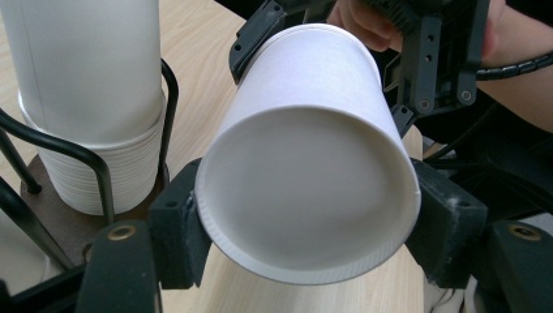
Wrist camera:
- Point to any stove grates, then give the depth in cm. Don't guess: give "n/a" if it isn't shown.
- n/a
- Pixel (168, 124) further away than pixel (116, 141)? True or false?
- true
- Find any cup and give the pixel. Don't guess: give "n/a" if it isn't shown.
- (313, 196)
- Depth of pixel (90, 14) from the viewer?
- ~10.5 cm
